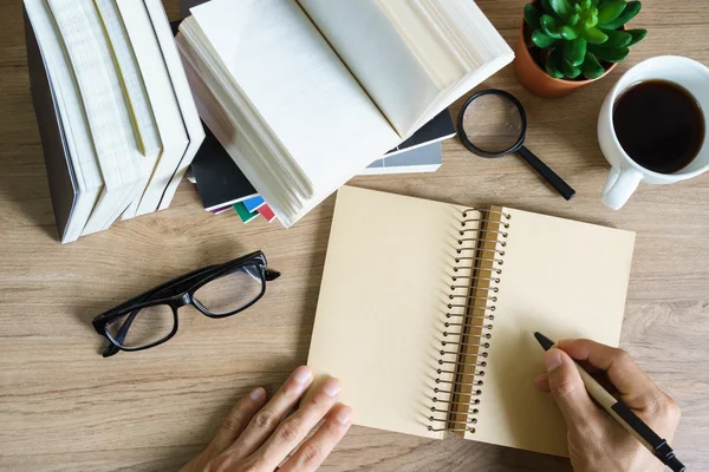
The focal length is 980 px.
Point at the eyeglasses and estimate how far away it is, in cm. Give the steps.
Location: (182, 292)
Edge pixels: (102, 334), (274, 270)
Size in pixels = √((274 − 102)² + (334 − 270)²) = 184 px
Physical size ≈ 14.1 cm
Depth = focal length × physical size ÷ size in pixels = 980 × 14.1 ÷ 184 = 75.1 cm
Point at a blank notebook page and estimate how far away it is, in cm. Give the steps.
Location: (386, 305)
Edge pixels: (382, 427), (389, 194)
Size in pixels = √((389 − 382)² + (427 − 194)²) = 233 px
Physical size ≈ 18.1 cm
Depth = focal length × physical size ÷ size in pixels = 980 × 18.1 ÷ 233 = 76.1 cm
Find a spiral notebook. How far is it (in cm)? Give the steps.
Location: (460, 314)
Edge pixels: (316, 321), (623, 305)
Size in pixels = √((623 − 316)² + (321 − 305)²) = 307 px
Physical size ≈ 23.9 cm
Depth = focal length × physical size ÷ size in pixels = 980 × 23.9 ÷ 307 = 76.3 cm
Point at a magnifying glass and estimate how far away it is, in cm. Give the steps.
Location: (502, 132)
Edge pixels: (467, 100), (572, 196)
Size in pixels = √((572 − 467)² + (196 − 100)²) = 142 px
Physical size ≈ 11.2 cm
Depth = focal length × physical size ÷ size in pixels = 980 × 11.2 ÷ 142 = 77.3 cm
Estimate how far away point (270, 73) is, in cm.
65.6
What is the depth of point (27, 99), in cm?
74.4
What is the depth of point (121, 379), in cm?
74.4
